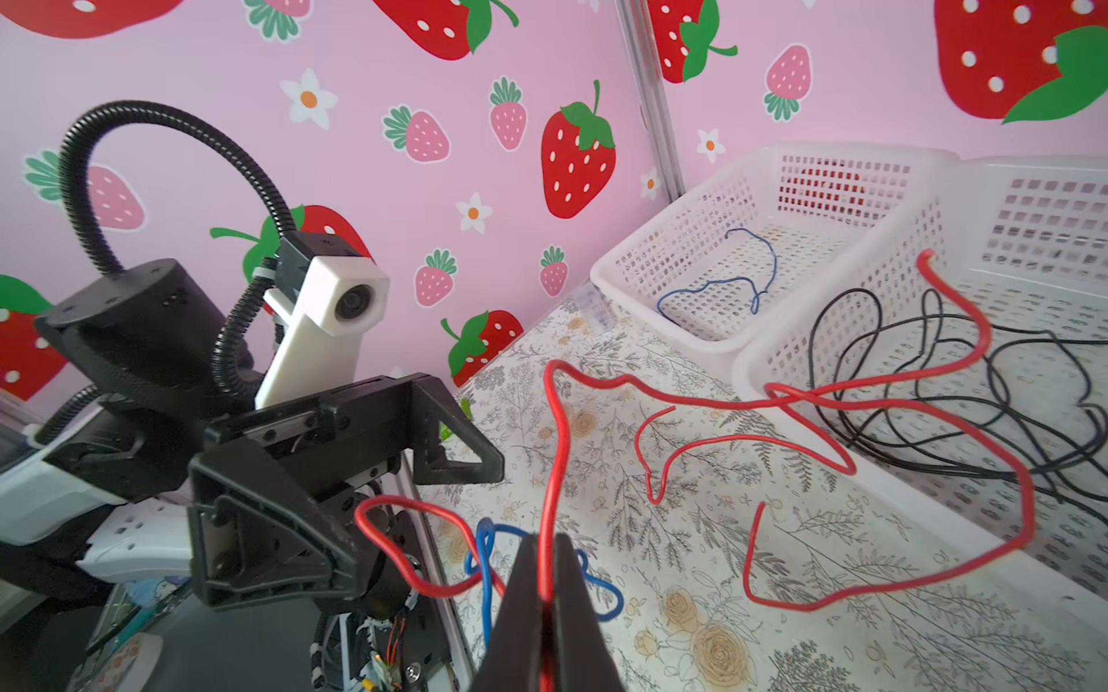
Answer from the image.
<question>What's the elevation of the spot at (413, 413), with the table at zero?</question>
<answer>25.0 centimetres</answer>
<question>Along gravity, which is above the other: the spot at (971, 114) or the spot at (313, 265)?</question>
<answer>The spot at (313, 265)</answer>
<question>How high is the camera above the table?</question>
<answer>38.8 centimetres</answer>
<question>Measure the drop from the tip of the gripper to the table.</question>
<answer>29.8 centimetres</answer>
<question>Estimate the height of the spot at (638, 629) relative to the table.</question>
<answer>0.0 centimetres</answer>
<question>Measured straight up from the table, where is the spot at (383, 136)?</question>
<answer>35.9 centimetres</answer>
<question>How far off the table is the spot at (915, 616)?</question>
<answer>0.0 centimetres</answer>
